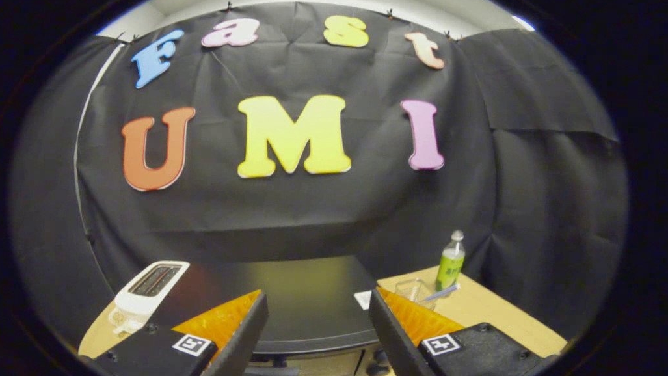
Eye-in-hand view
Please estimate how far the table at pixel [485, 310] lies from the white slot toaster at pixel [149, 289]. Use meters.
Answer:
roughly 0.774 meters
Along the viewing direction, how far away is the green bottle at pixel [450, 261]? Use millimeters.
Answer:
roughly 431 millimeters
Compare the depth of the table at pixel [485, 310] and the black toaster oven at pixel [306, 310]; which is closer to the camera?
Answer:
the black toaster oven
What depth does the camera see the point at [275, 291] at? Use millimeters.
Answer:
roughly 252 millimeters
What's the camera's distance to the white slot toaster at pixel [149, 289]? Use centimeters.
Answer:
roughly 23.5 centimeters
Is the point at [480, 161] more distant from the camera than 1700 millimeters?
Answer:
no
